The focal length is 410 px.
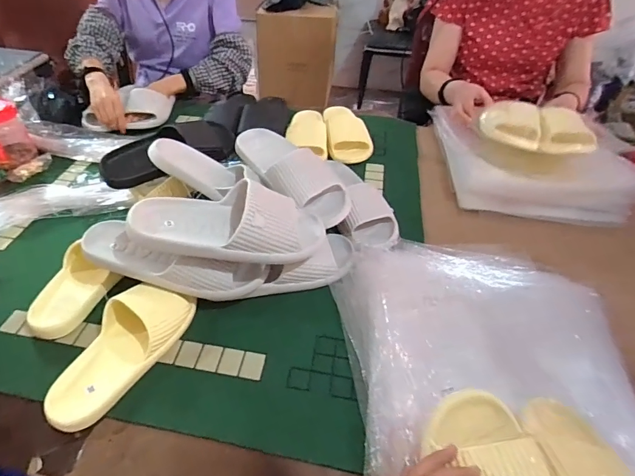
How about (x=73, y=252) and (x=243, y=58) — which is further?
(x=243, y=58)

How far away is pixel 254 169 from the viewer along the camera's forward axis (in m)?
0.72

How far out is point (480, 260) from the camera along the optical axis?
696 millimetres

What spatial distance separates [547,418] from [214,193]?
1.745 feet

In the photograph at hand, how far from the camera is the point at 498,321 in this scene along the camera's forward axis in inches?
22.75

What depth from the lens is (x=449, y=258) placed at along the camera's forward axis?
2.251 feet

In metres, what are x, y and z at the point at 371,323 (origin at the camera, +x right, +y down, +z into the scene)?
(0.074, 0.121, 0.581)

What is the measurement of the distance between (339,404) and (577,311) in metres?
0.36

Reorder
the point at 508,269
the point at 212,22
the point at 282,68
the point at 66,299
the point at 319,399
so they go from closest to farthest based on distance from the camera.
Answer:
the point at 319,399
the point at 66,299
the point at 508,269
the point at 212,22
the point at 282,68

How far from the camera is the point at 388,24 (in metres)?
1.89

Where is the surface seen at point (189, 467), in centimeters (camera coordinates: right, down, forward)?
(-14.5, 26.0, 44.8)

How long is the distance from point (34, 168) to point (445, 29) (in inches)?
41.43

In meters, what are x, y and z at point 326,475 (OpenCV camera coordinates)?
(0.009, 0.268, 0.460)

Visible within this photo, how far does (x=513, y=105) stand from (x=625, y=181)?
23.9cm

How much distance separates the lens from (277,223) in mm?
571

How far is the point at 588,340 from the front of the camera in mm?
561

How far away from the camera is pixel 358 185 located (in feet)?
2.41

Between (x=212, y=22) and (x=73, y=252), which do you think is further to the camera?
(x=212, y=22)

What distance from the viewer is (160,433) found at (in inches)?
18.43

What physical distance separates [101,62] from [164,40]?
180mm

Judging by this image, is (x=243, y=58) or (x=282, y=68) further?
(x=282, y=68)

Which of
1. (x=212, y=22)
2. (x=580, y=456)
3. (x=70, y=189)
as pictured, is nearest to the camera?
(x=580, y=456)

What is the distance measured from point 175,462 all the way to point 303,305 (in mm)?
264
